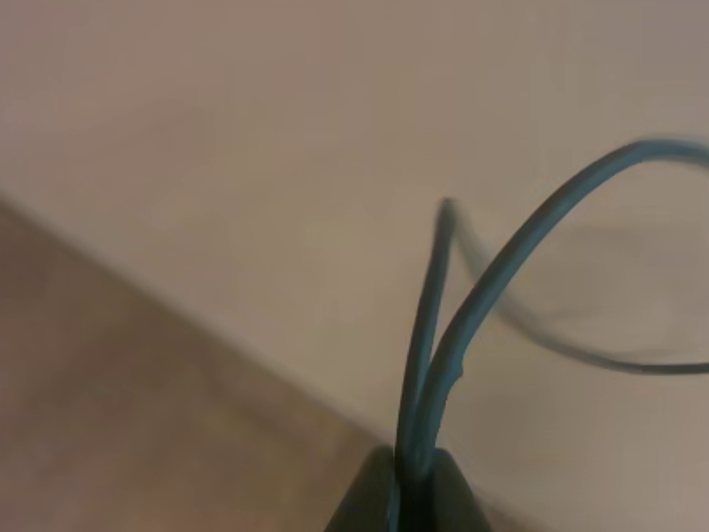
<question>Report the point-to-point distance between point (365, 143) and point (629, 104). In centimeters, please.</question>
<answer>About 13.0 cm apart.</answer>
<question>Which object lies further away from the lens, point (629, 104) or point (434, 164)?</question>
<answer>That's point (434, 164).</answer>
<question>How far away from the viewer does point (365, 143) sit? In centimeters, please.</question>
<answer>Around 29.7 cm.</answer>
